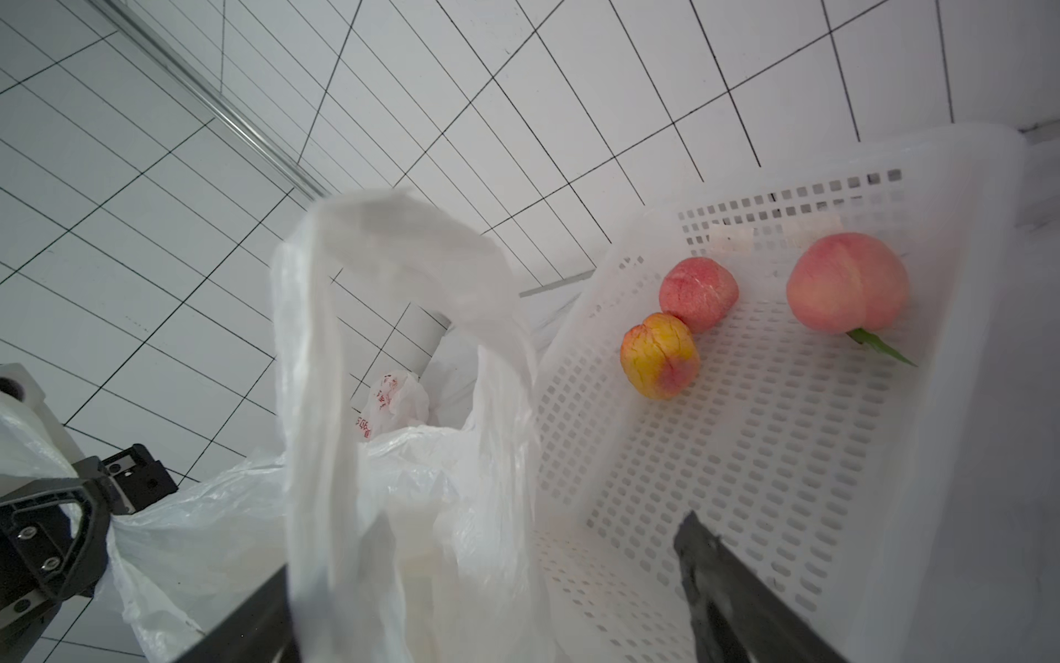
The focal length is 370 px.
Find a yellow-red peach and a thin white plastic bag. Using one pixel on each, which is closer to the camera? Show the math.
Yellow-red peach: pixel (660, 355), depth ≈ 32.9 cm
Thin white plastic bag: pixel (399, 401), depth ≈ 66.7 cm
Depths: 32.9 < 66.7
Closer: yellow-red peach
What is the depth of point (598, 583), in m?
0.265
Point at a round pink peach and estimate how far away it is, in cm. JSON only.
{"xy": [848, 284], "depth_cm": 24.7}
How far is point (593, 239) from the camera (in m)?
0.579
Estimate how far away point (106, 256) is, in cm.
59.8
